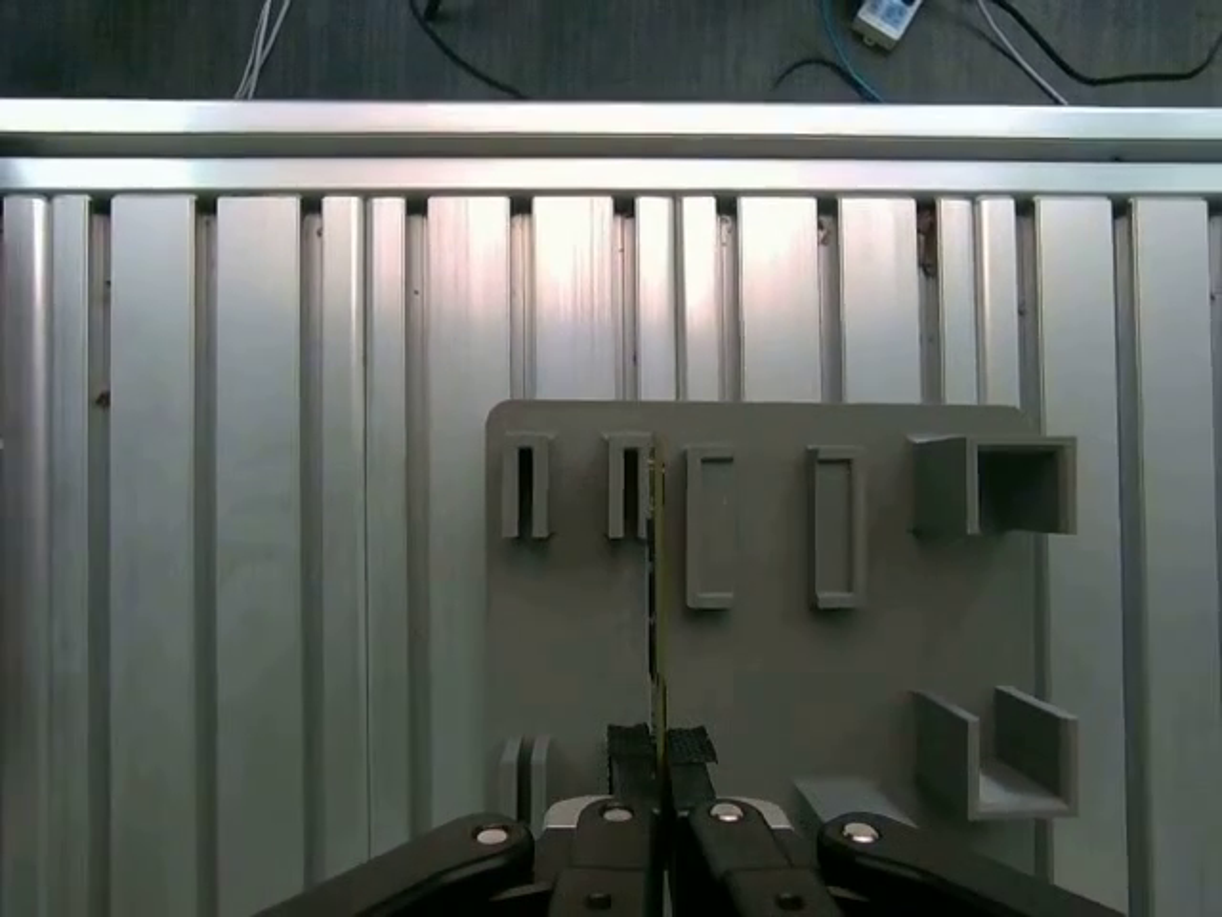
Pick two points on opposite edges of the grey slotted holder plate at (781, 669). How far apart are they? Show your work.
Real size ≈ 20.7 cm
Edge pixels: (487, 630), (1033, 637)
Apparent size = √((1033 - 487)² + (637 - 630)²) = 546 px
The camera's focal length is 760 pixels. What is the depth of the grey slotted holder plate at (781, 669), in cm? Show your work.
Distance from the camera = focal length · real size / apparent size = 760 · 20.7 / 546 = 28.8 cm
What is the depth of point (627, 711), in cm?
27.9
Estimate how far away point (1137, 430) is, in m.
0.297
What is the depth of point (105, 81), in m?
1.131
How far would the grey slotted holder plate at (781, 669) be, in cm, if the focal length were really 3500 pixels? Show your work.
Distance from the camera = focal length · real size / apparent size = 3500 · 20.7 / 546 = 132.7 cm
